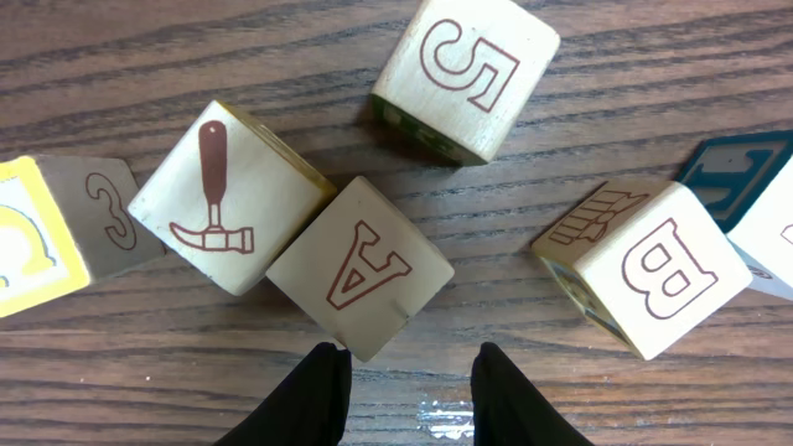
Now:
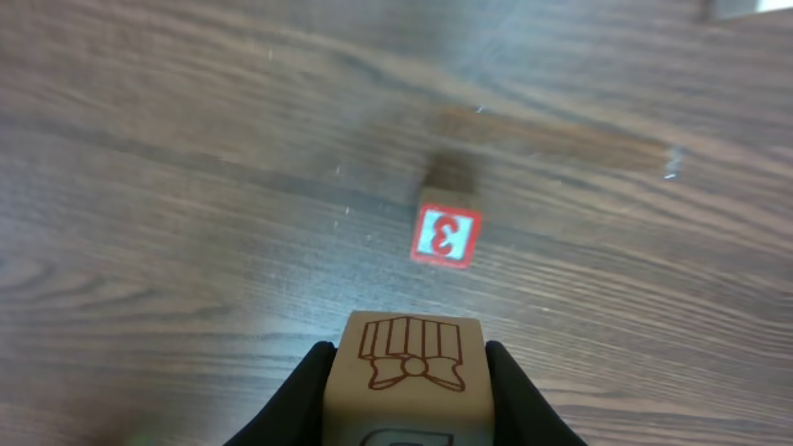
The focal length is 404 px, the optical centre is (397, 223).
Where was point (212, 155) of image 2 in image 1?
out of view
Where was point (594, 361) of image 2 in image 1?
out of view
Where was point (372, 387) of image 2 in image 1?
moved
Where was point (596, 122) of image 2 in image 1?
[691, 354]
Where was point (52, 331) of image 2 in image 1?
out of view
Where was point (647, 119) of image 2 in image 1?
[768, 332]
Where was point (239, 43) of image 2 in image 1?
[93, 372]
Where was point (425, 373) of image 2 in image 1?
moved
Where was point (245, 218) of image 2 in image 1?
out of view
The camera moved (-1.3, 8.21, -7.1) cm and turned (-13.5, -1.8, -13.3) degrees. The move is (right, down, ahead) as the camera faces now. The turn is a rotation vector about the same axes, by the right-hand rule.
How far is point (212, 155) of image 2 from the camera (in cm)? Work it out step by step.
Same point in image 1: out of view, so can't triangulate
Estimated depth ~ 21.6 cm
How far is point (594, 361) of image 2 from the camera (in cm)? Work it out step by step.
Same point in image 1: out of view, so can't triangulate
Estimated depth ~ 24.9 cm
